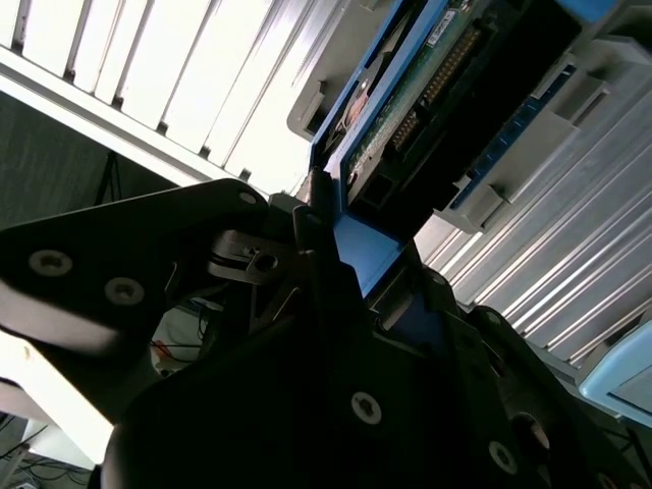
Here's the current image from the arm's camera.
<question>What's the distance from my viewpoint to pixel (268, 338) in inches? A rough figure will do.</question>
<answer>3 inches</answer>
<question>Checking: how far is pixel (90, 183) from my camera right now in inches? A rough figure will do.</question>
<answer>47 inches</answer>
<question>How far away from the viewer does pixel (47, 68) sit in inches? A rough figure will do.</question>
<answer>12 inches</answer>
<question>Camera distance of pixel (626, 413) in inches? A rough figure will do.</question>
<answer>18 inches</answer>
<question>What distance is pixel (269, 228) from the camera at in inches? A rough figure will do.</question>
<answer>4 inches</answer>
<question>Could you check if pixel (102, 15) is closer to the camera than 5 inches? Write 1 for yes and 0 for no.</question>
<answer>0</answer>
<question>Camera distance of pixel (597, 286) in inches? A rough figure will do.</question>
<answer>17 inches</answer>
